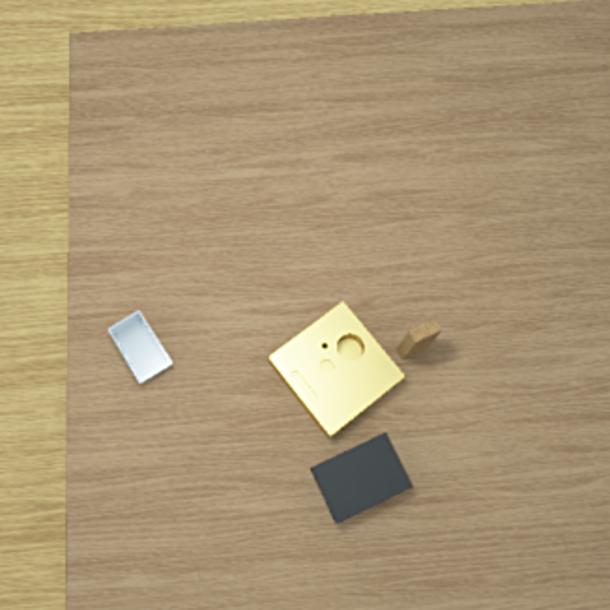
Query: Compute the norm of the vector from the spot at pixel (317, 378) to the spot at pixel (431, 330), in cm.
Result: 14 centimetres
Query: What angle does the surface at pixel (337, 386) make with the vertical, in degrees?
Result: 90°
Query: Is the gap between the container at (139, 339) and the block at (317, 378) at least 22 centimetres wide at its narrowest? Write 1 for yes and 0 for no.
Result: 0
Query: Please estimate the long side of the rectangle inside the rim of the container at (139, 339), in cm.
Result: 7 centimetres
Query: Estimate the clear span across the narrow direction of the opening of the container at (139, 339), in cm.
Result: 4 centimetres
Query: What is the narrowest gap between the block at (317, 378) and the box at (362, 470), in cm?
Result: 2 centimetres
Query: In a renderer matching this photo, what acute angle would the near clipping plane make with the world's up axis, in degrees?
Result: 73°
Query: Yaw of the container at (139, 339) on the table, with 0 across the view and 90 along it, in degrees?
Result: 56°
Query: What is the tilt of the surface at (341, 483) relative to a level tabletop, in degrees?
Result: 0°
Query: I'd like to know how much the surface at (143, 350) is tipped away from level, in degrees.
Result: 0°
